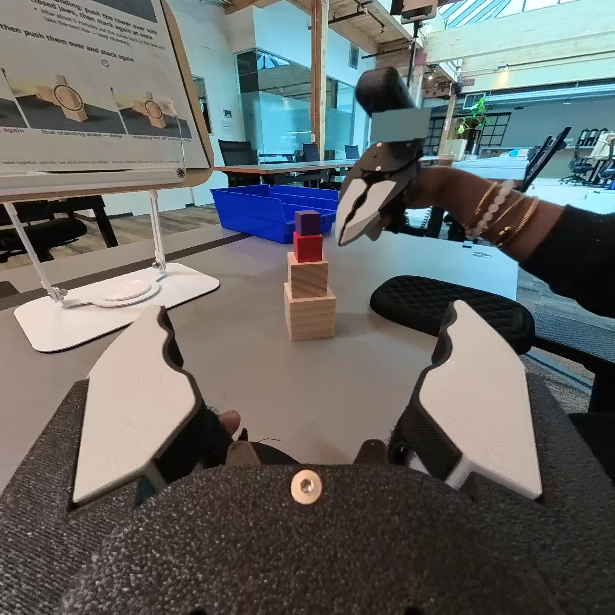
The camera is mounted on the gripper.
pixel (262,34) vs pixel (77,349), which is further away
pixel (262,34)
Is the camera closer to pixel (214,83) than to the purple cube at (307,223)? Write 1 for yes and 0 for no.
0
How far apart are the four-cube tower at (309,276) and pixel (53,115) in real space, point to point? Report lengths in cm. Roughly is fine. Don't use digits.
thirty centimetres
